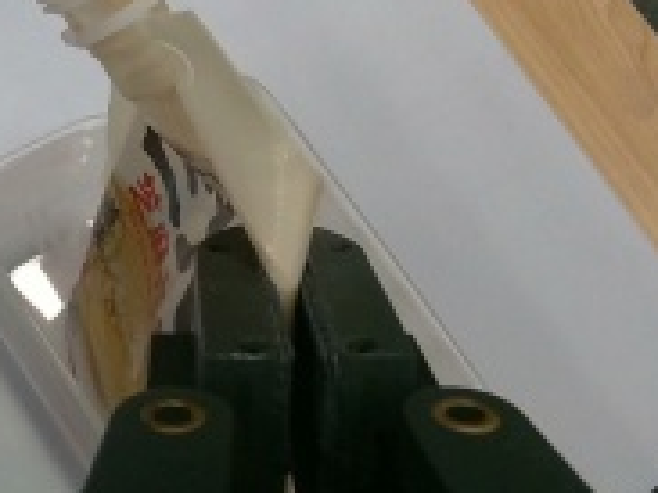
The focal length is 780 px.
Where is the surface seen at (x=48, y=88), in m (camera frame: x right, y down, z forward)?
(-0.090, -0.051, 0.240)

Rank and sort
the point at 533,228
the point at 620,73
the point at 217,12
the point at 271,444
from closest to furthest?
1. the point at 271,444
2. the point at 217,12
3. the point at 533,228
4. the point at 620,73

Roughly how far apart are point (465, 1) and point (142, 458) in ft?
0.913

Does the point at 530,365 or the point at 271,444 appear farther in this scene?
the point at 530,365

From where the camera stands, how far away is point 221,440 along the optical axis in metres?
0.066

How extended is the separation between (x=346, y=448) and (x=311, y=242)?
0.033m

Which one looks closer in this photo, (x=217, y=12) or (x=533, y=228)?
(x=217, y=12)

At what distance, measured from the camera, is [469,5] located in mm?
310

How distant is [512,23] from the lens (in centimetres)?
34.1

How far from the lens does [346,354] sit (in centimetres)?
7.7

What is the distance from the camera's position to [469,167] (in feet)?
0.950

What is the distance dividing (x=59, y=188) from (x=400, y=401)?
182 mm

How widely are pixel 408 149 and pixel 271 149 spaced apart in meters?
0.192

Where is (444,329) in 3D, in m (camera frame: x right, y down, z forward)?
(0.037, 0.027, 0.268)

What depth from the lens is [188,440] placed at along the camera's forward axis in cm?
6.6

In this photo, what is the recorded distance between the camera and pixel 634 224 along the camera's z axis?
30.9cm

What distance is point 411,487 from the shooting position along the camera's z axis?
6.9 centimetres

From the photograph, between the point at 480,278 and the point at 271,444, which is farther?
the point at 480,278

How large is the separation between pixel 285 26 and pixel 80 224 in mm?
104

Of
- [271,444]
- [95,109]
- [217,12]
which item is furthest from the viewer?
[217,12]

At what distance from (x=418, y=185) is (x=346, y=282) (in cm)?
19.2

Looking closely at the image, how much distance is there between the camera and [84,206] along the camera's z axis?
0.234 meters

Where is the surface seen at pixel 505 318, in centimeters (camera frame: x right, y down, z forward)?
(5.8, 2.4, 27.9)
